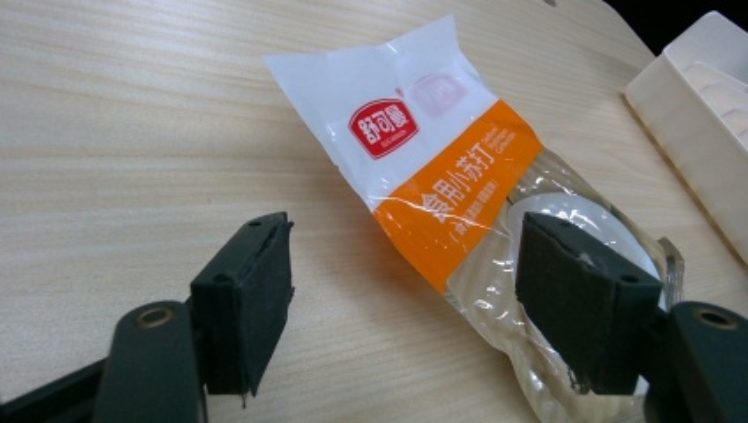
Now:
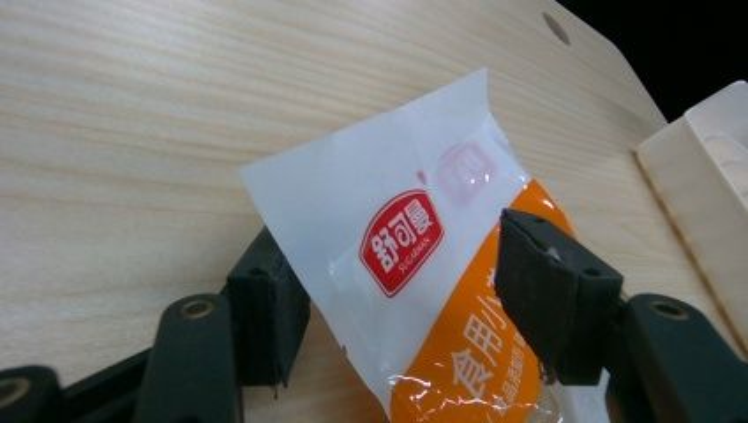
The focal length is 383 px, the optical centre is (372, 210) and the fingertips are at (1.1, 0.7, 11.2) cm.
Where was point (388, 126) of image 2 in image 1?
[371, 55]
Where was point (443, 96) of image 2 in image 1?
[416, 37]
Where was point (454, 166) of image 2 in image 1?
[428, 88]
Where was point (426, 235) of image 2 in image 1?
[403, 128]
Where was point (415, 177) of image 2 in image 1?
[394, 91]
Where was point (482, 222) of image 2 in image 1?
[453, 127]
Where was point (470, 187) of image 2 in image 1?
[442, 103]
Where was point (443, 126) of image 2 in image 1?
[418, 57]
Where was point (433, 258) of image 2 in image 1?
[409, 140]
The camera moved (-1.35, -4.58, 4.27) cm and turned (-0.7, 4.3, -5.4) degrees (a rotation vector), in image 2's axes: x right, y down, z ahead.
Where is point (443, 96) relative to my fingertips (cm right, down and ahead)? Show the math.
In image 1: (416, 37)
Lens distortion: small
Without the rotation = (416, 37) rotated by (0.7, -4.3, 5.4) degrees = (404, 36)
Disparity in y = 36 - 96 = -60 px
Pixels from centre = 36 - 210 = -174 px
Depth = (focal length × move down - pixels from centre × move ahead) / disparity = (383 × (-4.58) - (-174) × 4.27) / (-60) = (-1754.14 - (-742.98)) / (-60) = -1011.16 / (-60) = 16.9 cm
Right of the camera = (x - centre x) × depth / focal length = (443 - 372) × 16.9 / 383 = 3.1 cm
Down from the camera = (y - centre y) × depth / focal length = (96 - 210) × 16.9 / 383 = -5.0 cm
From the fingertips = (right, down, depth) - fingertips = (3.1, -5.0, 16.9) - (1.1, 0.7, 11.2) = (2.0, -5.7, 5.7) cm
Would closing now pinch that exact spot? no
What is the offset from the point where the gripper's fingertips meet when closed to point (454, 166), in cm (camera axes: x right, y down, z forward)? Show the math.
In image 1: (428, 88)
Lens distortion: small
Without the rotation = (428, 88) rotated by (0.7, -4.3, 5.4) degrees = (410, 88)
Disparity in y = 88 - 166 = -78 px
Pixels from centre = 88 - 210 = -122 px
Depth = (focal length × move down - pixels from centre × move ahead) / disparity = (383 × (-4.58) - (-122) × 4.27) / (-78) = (-1754.14 - (-520.94)) / (-78) = -1233.2 / (-78) = 15.8 cm
Right of the camera = (x - centre x) × depth / focal length = (454 - 372) × 15.8 / 383 = 3.4 cm
Down from the camera = (y - centre y) × depth / focal length = (166 - 210) × 15.8 / 383 = -1.8 cm
From the fingertips = (right, down, depth) - fingertips = (3.4, -1.8, 15.8) - (1.1, 0.7, 11.2) = (2.3, -2.5, 4.6) cm
Would closing now pinch that exact spot? no
